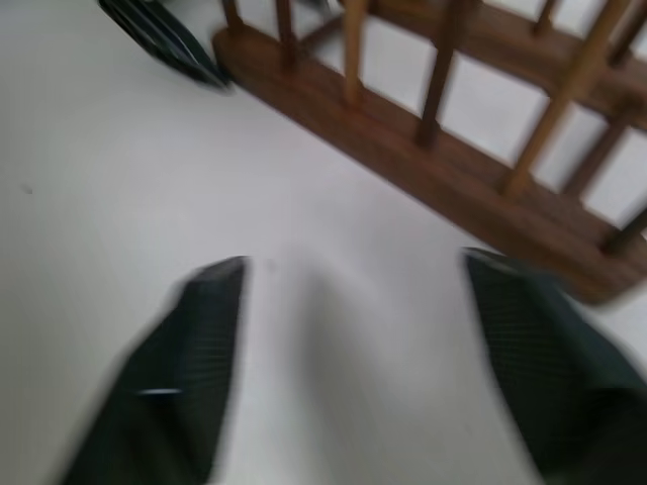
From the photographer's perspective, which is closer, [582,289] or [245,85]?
[582,289]

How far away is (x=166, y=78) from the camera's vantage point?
8.36 inches

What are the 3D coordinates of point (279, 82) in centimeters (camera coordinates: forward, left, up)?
(18.3, 1.8, 7.4)

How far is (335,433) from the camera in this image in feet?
0.389

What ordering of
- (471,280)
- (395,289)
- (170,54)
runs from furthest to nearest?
(170,54) > (395,289) > (471,280)

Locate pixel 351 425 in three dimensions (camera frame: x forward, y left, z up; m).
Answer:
(0.119, -0.010, -0.055)

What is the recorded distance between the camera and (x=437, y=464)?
10.9 cm

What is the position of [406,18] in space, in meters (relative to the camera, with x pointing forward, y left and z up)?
(0.201, -0.045, 0.114)

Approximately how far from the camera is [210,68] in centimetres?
19.9

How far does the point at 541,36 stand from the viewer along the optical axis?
183mm

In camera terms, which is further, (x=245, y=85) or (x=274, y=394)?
(x=245, y=85)

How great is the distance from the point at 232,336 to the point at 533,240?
105mm

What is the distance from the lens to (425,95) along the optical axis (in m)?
0.134

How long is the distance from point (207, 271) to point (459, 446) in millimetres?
84

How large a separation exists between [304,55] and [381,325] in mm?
135

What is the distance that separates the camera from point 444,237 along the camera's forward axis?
0.154 metres

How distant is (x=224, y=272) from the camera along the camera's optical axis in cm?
8.9

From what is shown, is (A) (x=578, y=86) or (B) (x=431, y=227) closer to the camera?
(A) (x=578, y=86)

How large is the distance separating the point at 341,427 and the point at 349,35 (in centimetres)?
13.1

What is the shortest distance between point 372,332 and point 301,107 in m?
0.107

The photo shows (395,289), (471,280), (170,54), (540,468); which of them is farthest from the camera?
(170,54)

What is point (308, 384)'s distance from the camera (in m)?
0.126

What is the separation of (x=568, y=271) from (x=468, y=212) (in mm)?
38
